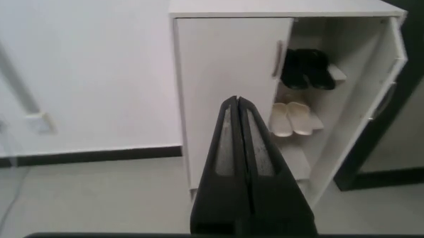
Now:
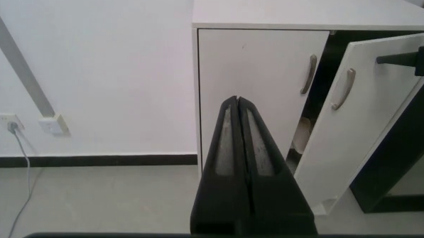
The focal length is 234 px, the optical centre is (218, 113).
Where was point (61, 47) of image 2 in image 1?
[44, 44]
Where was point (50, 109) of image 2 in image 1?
[34, 106]
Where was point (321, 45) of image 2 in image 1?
[285, 31]
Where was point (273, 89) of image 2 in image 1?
[247, 73]
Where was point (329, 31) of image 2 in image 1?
[293, 18]
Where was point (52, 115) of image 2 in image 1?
[37, 112]
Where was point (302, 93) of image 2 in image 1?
[273, 76]
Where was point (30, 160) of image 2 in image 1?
[17, 159]
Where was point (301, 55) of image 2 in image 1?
[269, 41]
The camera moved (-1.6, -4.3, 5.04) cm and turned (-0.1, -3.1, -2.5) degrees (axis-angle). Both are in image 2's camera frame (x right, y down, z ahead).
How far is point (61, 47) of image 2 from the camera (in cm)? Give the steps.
Match in image 1: (44, 44)
Lens distortion: small
Without the rotation = (44, 44) rotated by (0.1, 3.1, 2.5) degrees = (66, 39)
Parallax in y = 39 - 47 = -8 px, too small to triangulate
Estimated depth ≈ 74.1 cm
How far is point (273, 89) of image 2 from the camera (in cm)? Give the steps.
Match in image 1: (247, 73)
Lens distortion: small
Without the rotation = (247, 73) rotated by (0.1, 3.1, 2.5) degrees = (262, 74)
Parallax in y = 74 - 89 = -15 px
Pixels from centre = 74 - 113 = -39 px
Depth = (focal length · move down - pixels from centre · move ahead) / parallax = (234 · (-4.3) - (-39) · 5.04) / (-15) = (-1006.2 - (-196.56)) / (-15) = -809.64 / (-15) = 54.0 cm
